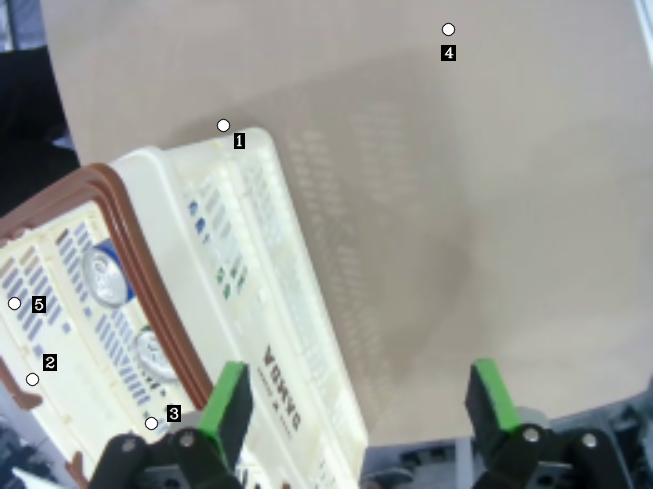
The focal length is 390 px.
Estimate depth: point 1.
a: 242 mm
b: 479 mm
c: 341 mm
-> c
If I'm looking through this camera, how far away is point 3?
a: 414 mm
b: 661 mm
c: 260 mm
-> a
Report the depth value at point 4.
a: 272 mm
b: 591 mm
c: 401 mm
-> a
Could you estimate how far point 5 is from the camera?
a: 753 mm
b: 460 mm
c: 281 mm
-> c
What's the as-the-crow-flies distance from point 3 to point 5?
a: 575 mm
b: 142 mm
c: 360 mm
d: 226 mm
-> d
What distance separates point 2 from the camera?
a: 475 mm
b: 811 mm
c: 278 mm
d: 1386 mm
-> c
